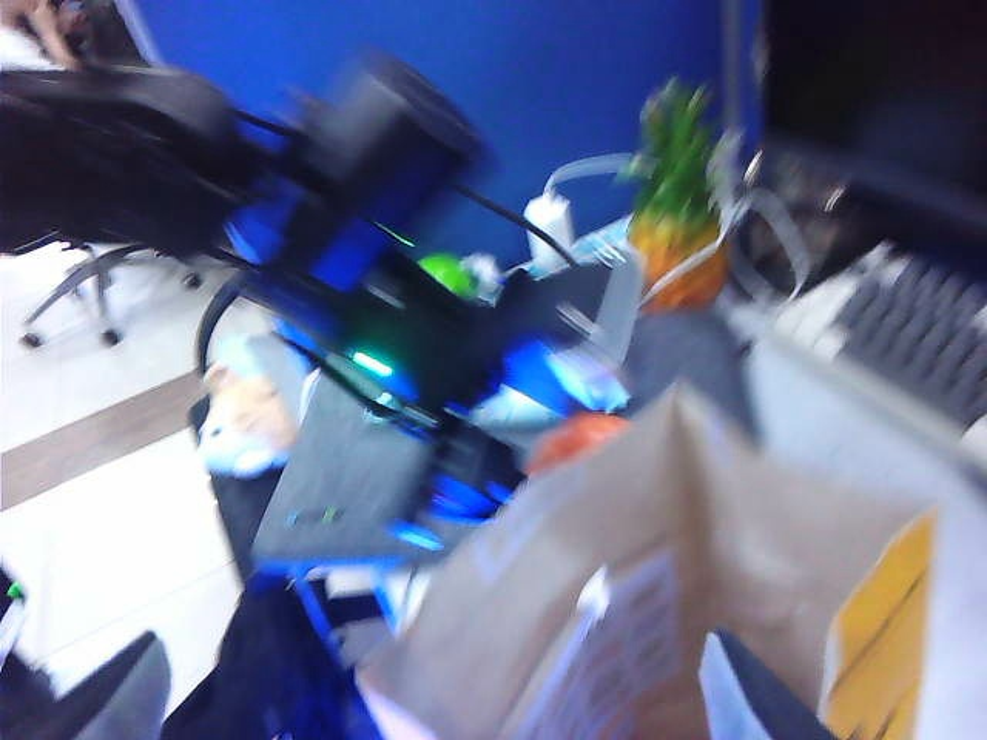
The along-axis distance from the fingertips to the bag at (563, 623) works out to 11.1 cm.
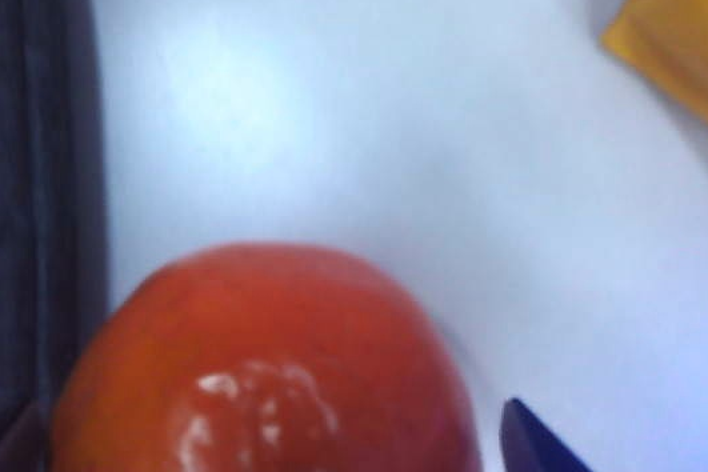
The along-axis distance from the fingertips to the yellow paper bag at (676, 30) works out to 6.2 cm.
